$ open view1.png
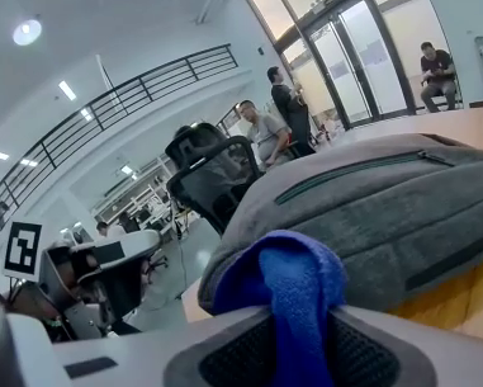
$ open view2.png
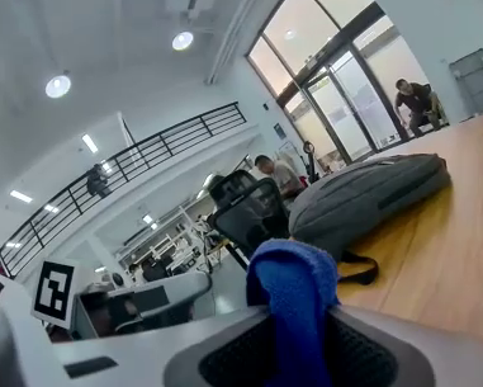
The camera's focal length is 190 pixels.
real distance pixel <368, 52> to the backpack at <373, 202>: 4261 millimeters
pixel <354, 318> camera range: 66 millimeters
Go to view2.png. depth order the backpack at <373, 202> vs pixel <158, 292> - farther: The backpack at <373, 202>
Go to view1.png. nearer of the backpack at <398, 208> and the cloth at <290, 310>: The cloth
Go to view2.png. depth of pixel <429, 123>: 2074 millimeters
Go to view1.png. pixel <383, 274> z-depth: 108 millimeters
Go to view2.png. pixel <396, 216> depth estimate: 349 millimeters
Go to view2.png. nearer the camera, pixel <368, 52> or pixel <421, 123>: Pixel <421, 123>
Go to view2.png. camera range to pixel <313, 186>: 506 millimeters
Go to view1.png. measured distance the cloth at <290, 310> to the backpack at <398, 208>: 114 millimeters
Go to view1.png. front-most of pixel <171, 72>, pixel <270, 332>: Pixel <270, 332>
